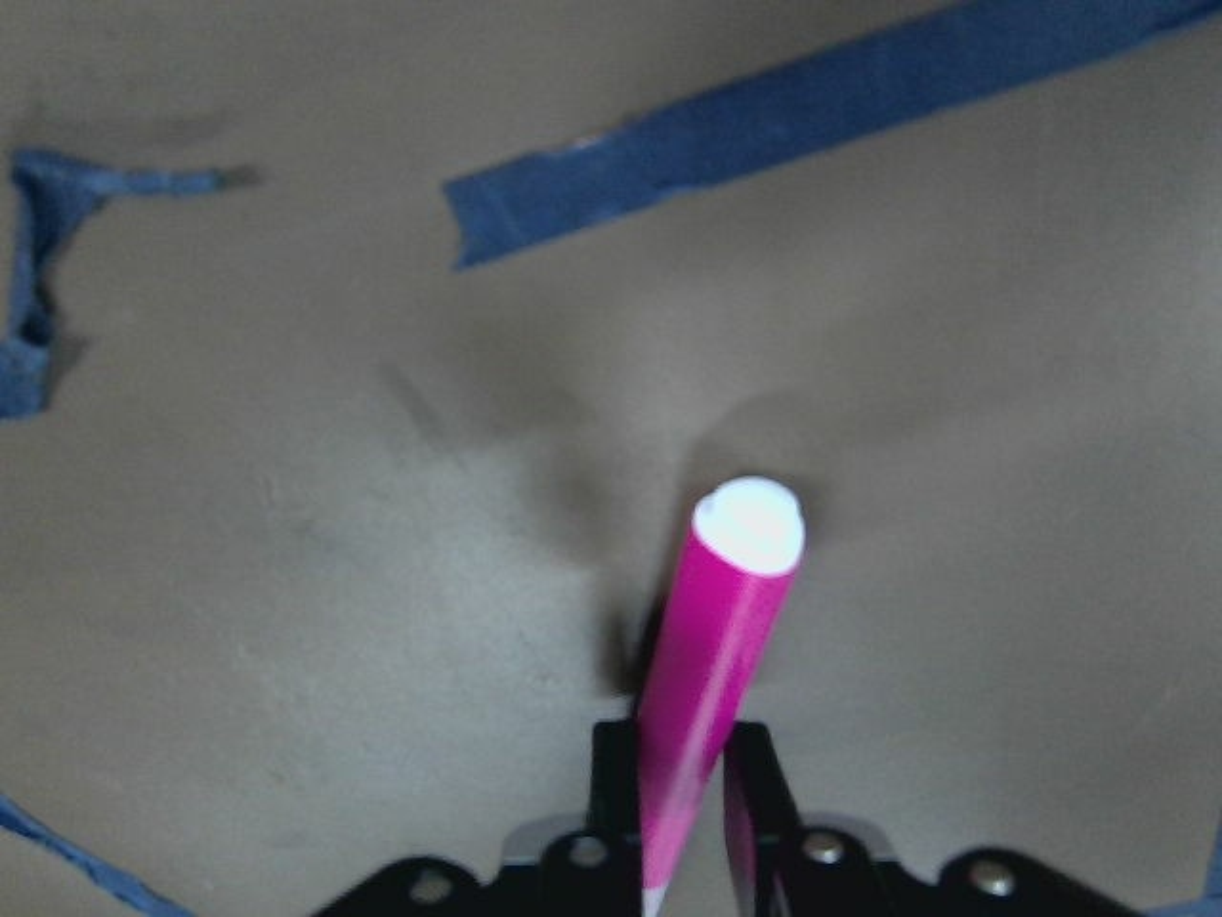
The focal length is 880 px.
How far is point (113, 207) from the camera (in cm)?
9.4
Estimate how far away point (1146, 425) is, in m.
0.121
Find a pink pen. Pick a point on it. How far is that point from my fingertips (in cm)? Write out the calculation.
Where the fingertips would meet: at (681, 785), depth ~ 16.0 cm
Pink pen: at (739, 554), depth ~ 12.0 cm
Ahead = object depth - fingertip depth = 12.0 - 16.0 = -4.0 cm
Right of the fingertips ~ 0.5 cm
Down from the fingertips ~ -4.6 cm
Straight-line distance = sqrt(ahead**2 + right**2 + down**2) = sqrt((-4.0)**2 + 0.5**2 + (-4.6)**2) = 6.1 cm
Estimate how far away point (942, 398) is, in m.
0.116
